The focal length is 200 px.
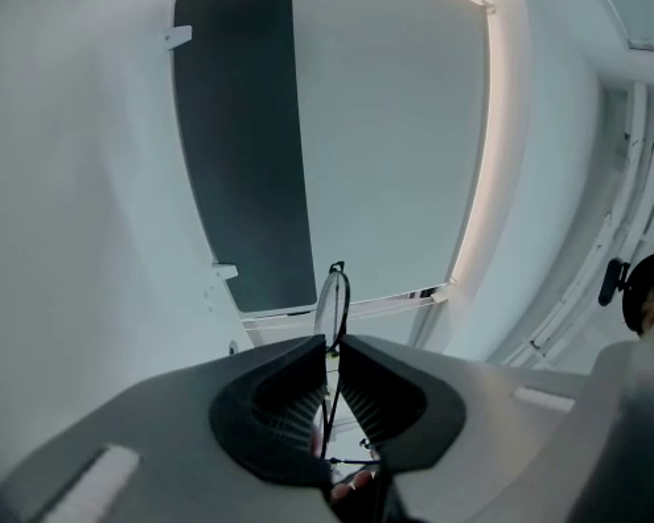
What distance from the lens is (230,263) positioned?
19.06 inches

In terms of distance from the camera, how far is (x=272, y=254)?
1.581 feet

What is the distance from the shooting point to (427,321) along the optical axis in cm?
122.6

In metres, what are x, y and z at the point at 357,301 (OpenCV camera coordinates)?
(0.144, 0.195, 0.942)

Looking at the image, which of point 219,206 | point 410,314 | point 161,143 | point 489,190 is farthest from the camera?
point 410,314

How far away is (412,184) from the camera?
0.639 meters

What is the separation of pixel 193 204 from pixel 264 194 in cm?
16.8

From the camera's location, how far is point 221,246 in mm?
457

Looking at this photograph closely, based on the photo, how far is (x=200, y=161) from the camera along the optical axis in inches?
13.67

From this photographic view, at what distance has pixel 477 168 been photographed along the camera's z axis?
0.626 metres

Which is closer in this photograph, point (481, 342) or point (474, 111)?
point (474, 111)

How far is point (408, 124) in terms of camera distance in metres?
0.517

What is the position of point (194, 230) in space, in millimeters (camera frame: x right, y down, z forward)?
(-296, -64, 399)

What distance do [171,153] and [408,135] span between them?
25.61 inches

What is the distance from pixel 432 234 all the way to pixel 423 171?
11.32 inches

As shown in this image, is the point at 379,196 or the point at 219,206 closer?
the point at 219,206

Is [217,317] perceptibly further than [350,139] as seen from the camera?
No

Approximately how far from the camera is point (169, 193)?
0.307m

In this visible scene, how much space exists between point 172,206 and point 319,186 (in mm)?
418

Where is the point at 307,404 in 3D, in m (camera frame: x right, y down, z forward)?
(-0.011, 0.075, 0.093)

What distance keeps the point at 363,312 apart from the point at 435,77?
1119 millimetres

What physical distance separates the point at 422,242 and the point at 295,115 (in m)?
0.698

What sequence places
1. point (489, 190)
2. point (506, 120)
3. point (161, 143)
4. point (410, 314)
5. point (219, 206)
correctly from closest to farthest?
point (161, 143) → point (219, 206) → point (506, 120) → point (489, 190) → point (410, 314)
